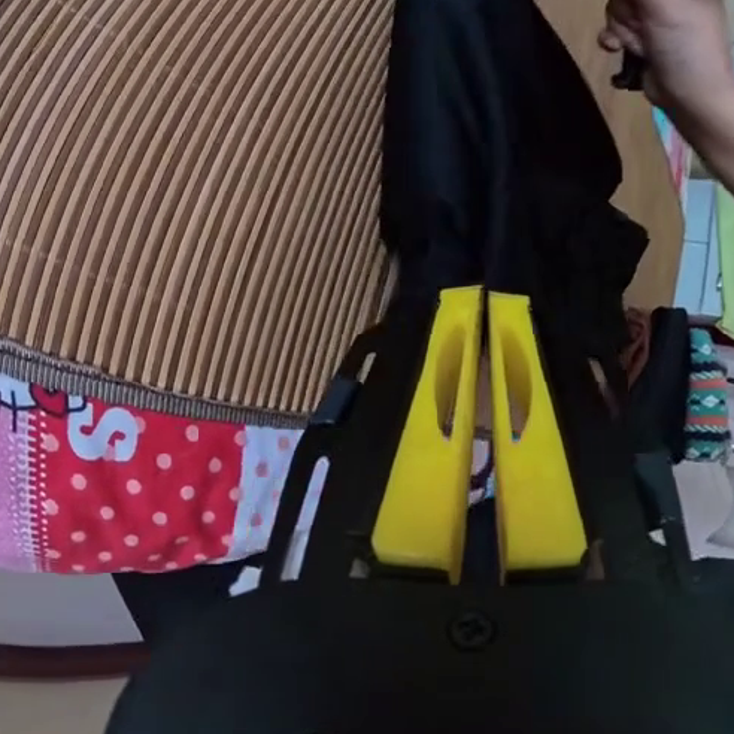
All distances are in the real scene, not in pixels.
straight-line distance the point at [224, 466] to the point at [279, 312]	9 cm
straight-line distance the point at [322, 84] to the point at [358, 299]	13 cm
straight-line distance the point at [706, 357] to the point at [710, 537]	206 cm
